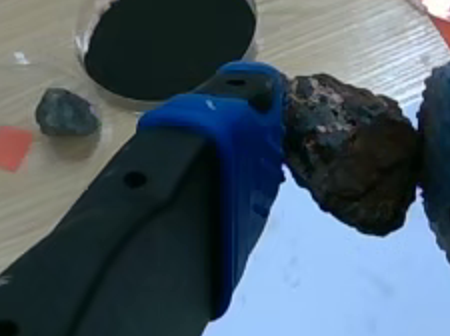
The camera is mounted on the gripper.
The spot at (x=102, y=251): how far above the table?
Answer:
8.9 in.
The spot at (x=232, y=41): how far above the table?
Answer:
0.0 in.
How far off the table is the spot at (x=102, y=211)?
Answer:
8.7 in.
